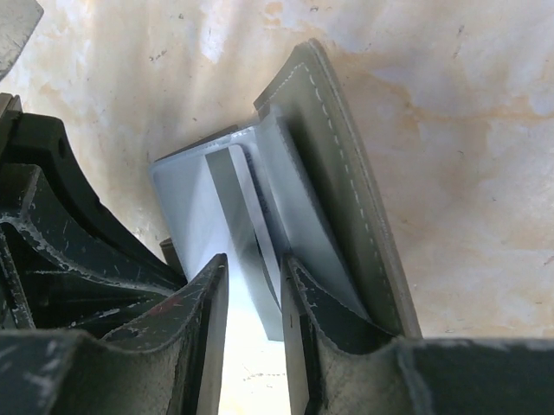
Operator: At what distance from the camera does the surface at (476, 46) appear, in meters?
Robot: 0.112 meters
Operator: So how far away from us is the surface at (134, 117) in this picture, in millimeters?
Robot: 191 millimeters
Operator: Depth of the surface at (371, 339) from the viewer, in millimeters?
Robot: 72 millimeters
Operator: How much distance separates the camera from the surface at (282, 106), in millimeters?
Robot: 128 millimeters
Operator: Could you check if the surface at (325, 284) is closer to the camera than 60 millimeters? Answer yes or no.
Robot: no
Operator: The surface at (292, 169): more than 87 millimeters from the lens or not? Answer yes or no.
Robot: yes
